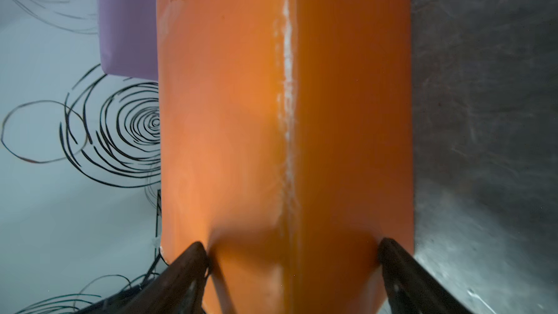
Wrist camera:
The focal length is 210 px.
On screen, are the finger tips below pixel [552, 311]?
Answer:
no
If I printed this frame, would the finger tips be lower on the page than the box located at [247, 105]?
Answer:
yes
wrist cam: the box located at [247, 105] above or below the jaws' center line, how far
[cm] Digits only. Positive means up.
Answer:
+6.3
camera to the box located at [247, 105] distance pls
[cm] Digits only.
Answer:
7.3
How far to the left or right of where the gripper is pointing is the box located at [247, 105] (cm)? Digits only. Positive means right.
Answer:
-1.7
